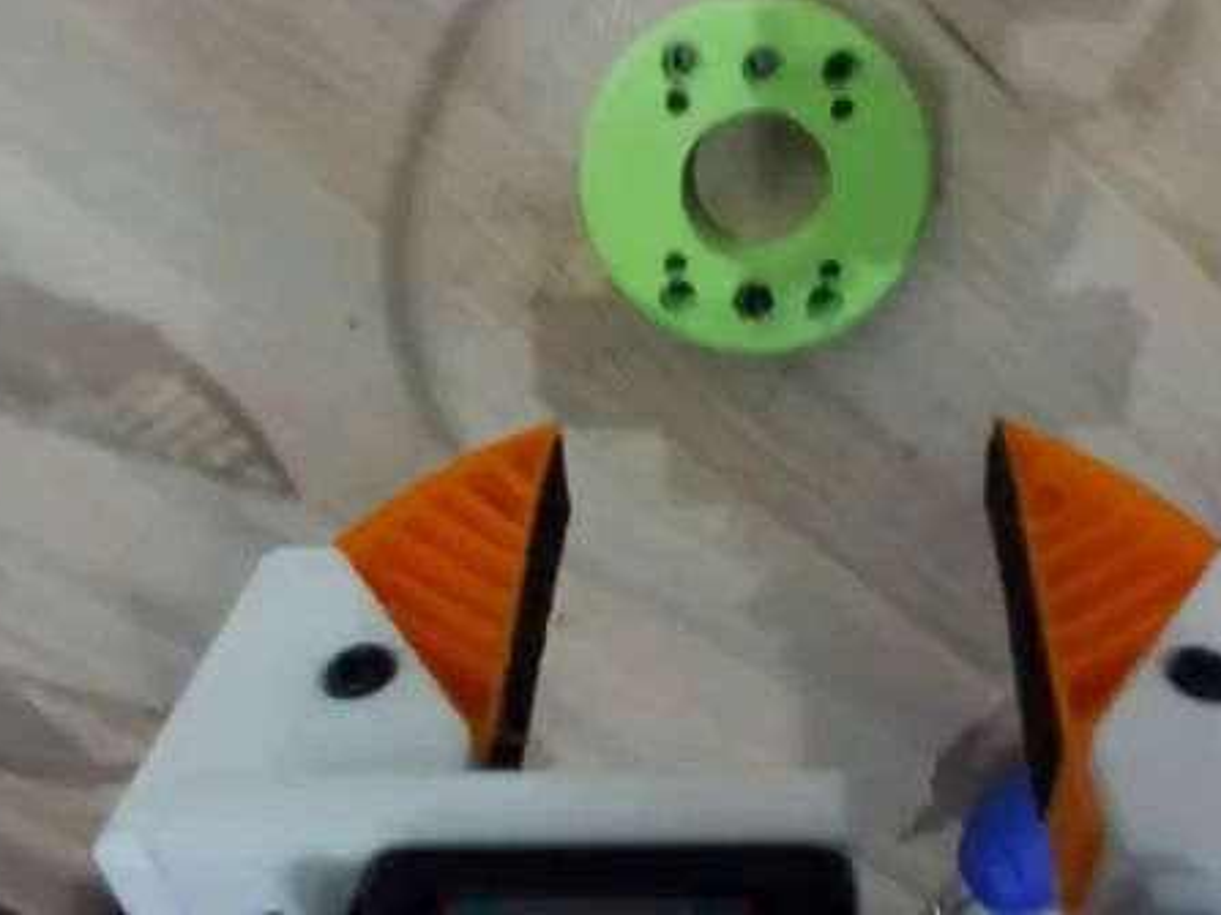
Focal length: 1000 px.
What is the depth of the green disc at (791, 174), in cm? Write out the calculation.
True span ≈ 8.6 cm
Endpoints: (583, 174), (930, 174)
Apparent span = 930 − 583 = 347 px
Distance = focal length × true span ÷ apparent span = 1000 × 8.6 ÷ 347 = 24.8 cm
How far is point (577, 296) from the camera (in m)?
0.280
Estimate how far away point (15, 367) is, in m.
0.287
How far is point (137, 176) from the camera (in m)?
0.265
